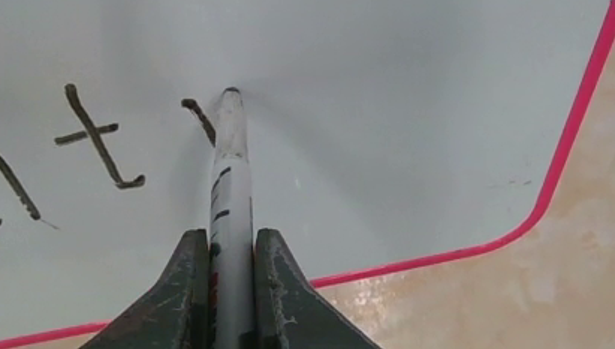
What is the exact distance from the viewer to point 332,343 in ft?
0.27

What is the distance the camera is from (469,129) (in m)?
0.21

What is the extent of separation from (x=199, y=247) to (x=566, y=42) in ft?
0.44

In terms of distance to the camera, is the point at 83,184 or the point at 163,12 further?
the point at 83,184

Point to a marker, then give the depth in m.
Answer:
(228, 171), 0.158 m

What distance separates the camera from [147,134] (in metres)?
0.18

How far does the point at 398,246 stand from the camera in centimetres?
24.8

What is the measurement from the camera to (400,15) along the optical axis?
0.17 m

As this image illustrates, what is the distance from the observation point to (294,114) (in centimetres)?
19.1

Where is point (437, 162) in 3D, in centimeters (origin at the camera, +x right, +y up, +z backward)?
(4.3, 0.4, -22.1)

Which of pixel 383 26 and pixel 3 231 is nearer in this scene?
pixel 383 26

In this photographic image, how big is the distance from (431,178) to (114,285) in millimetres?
118

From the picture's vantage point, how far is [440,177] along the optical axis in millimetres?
227

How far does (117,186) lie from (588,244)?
0.22 metres

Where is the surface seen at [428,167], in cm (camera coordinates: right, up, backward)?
(4.0, 0.3, -22.2)

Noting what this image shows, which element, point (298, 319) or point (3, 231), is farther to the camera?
point (3, 231)

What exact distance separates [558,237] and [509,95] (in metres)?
0.12

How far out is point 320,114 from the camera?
19.4 centimetres
